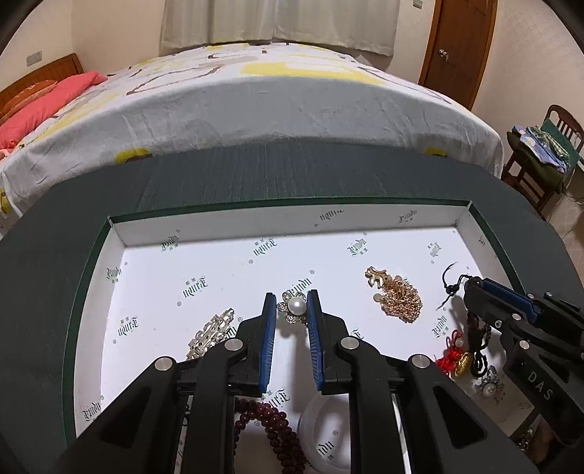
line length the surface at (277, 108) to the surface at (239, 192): 16.6cm
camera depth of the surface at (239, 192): 24.0cm
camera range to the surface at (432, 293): 15.3cm
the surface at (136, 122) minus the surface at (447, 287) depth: 12.9cm
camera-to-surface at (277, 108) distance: 31.1cm
